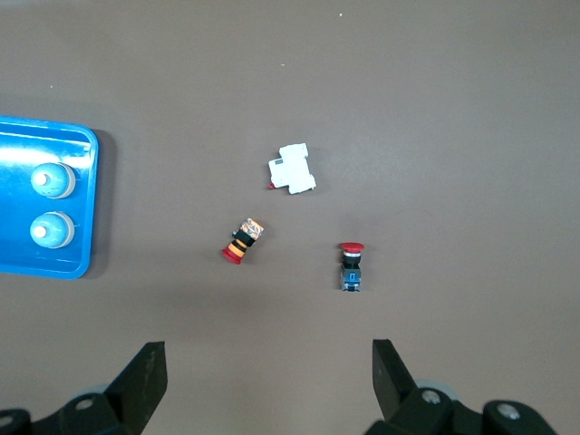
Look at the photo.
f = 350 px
- Distance between pixel <159, 68> and pixel <306, 397> please
Report lengths in inches. Just the number.
= 25.0
- Depth reading at pixel <23, 284>? Report lengths in inches. Just the number.
= 24.7
- If I'm looking through this camera, how far away is pixel <159, 68>? Report lengths in inches. Just the number.
= 23.6
- distance from camera to pixel <256, 94>? Report lengths in inches. Just the number.
= 23.6
